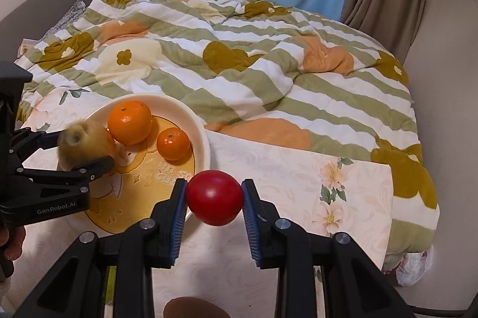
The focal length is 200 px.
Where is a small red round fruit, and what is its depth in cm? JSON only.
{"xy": [213, 195], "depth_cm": 10.3}
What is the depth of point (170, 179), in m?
0.223
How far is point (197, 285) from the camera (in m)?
0.162
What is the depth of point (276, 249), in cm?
6.4
